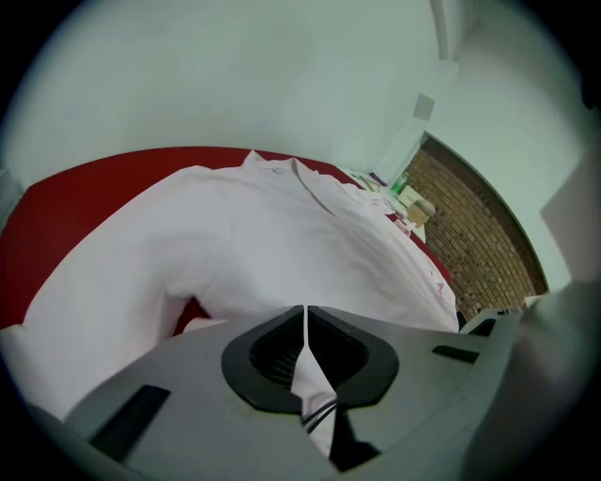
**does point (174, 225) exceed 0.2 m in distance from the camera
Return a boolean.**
False

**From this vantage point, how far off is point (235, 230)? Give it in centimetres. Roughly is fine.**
15

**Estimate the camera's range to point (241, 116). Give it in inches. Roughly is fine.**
12

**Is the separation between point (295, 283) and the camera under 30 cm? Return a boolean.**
True

